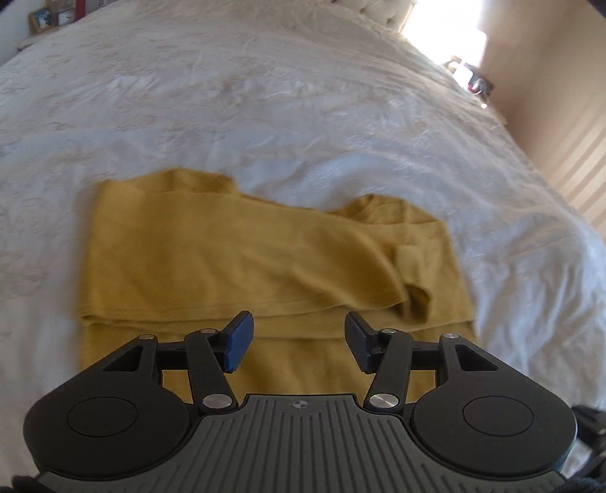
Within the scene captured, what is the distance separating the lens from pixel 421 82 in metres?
0.772

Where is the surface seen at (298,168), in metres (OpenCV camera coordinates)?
(-0.003, -0.102, 0.329)

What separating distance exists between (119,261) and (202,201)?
9.9cm

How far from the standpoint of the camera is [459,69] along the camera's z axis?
127.4 centimetres

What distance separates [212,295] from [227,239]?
56 mm

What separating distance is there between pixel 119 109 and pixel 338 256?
368 mm

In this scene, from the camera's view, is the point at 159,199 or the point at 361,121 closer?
the point at 159,199

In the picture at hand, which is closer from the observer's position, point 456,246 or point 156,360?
point 156,360

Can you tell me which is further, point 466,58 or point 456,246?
point 466,58

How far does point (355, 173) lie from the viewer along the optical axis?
35.5 cm

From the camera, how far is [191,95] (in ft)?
1.207

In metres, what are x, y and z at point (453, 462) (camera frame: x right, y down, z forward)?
(0.030, 0.041, 0.037)

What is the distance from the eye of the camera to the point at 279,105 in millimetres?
406

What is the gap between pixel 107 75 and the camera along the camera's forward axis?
0.351 m

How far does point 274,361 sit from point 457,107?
3.158 ft

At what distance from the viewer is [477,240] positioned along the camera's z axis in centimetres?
37.2

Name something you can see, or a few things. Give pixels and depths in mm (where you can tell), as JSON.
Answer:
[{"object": "mustard-yellow garment", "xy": [242, 250], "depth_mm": 246}, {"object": "white embroidered bedspread", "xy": [287, 99], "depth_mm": 428}, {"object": "bright window", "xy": [443, 30]}]

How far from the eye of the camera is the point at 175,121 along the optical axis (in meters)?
0.320
